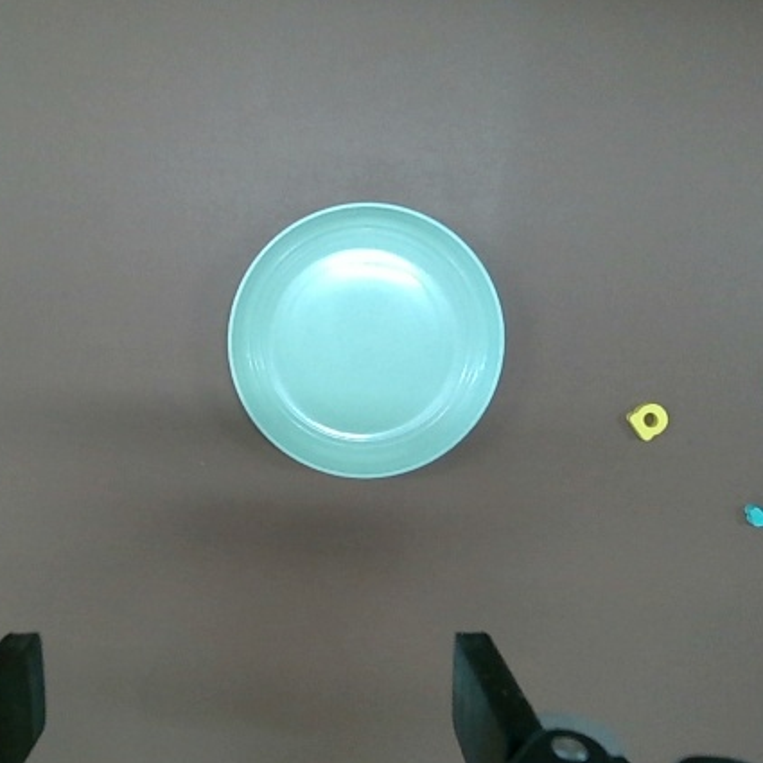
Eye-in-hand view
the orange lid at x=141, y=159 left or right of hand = No orange lid in this image.
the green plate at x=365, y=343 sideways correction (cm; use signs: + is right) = +6.2
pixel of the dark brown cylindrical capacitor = Not in this picture.
